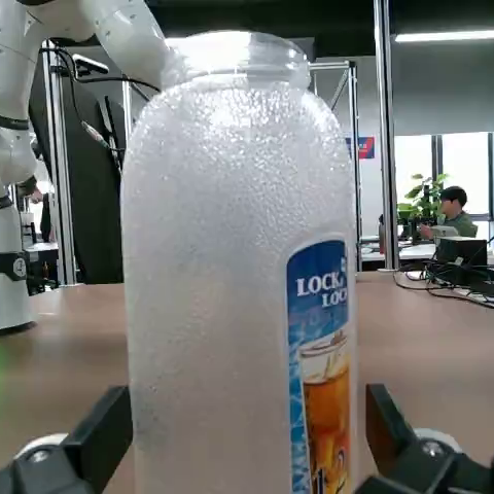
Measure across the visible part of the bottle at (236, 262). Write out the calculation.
True size ≈ 7.7 cm
Edges: (125, 264), (353, 261)
Size in pixels = √((353 - 125)² + (264 - 261)²) = 228 px
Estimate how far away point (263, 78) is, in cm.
12.5
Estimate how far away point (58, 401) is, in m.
0.424
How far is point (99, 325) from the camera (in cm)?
77.0
